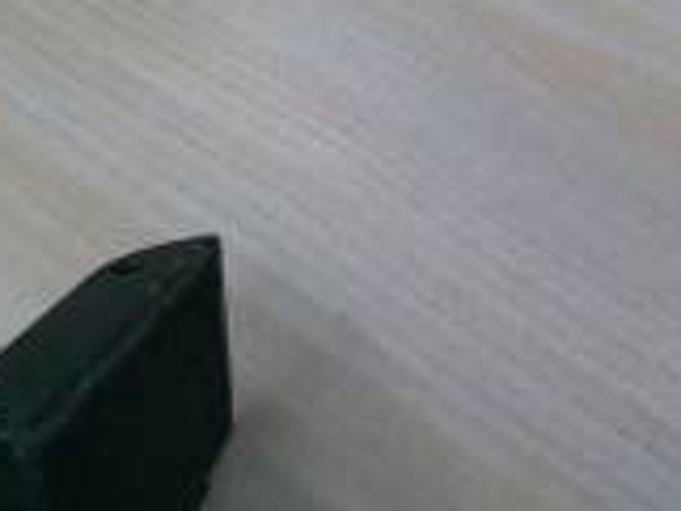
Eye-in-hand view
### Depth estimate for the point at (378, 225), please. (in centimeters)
11.7

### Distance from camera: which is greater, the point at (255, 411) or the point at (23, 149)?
point at (23, 149)

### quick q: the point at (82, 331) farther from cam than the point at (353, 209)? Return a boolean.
false

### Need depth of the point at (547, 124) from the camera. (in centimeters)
12.0

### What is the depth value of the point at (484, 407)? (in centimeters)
10.4

